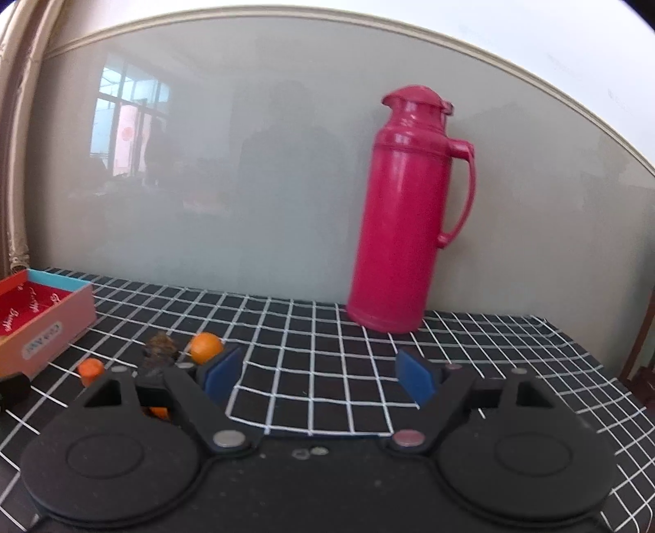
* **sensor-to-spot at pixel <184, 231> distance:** 53.2 centimetres.
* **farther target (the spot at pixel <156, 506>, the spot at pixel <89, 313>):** The spot at pixel <89, 313>.
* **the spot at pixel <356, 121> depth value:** 48.8 centimetres.
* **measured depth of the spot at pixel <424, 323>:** 51.8 centimetres.
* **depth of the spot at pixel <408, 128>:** 39.8 centimetres.
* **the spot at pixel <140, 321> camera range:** 38.8 centimetres.
